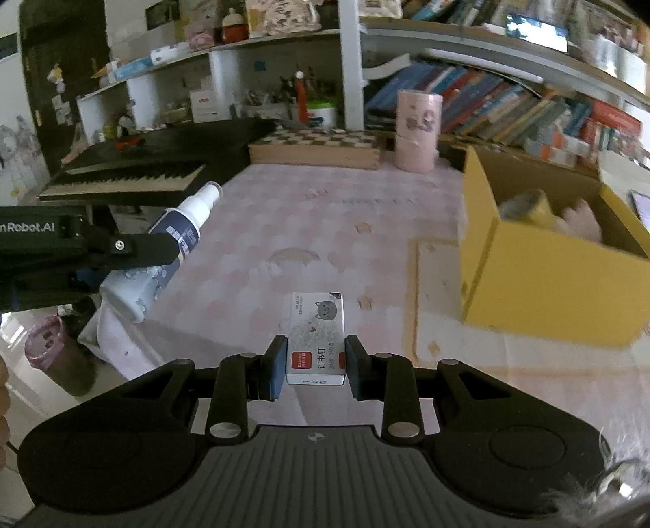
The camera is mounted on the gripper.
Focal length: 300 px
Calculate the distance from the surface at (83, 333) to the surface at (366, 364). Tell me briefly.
140.3 cm
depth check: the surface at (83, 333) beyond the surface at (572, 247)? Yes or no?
Yes
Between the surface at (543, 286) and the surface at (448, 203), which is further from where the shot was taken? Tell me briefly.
Looks like the surface at (448, 203).
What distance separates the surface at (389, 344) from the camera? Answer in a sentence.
The camera is 26.4 cm from the surface at (389, 344).
